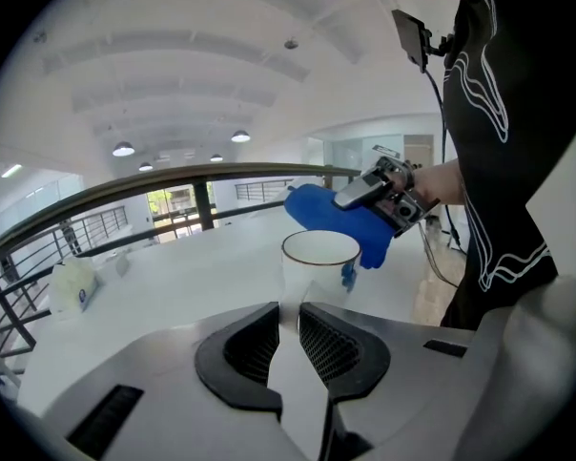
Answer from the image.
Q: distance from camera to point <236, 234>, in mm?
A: 480 millimeters
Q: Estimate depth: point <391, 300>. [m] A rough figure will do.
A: 0.19 meters
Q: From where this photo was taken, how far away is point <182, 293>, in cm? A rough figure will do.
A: 21 centimeters
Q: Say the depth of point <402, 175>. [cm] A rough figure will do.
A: 19 centimeters
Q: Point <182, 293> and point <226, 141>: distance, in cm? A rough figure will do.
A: 681 centimeters
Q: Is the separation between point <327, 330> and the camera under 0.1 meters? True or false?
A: True
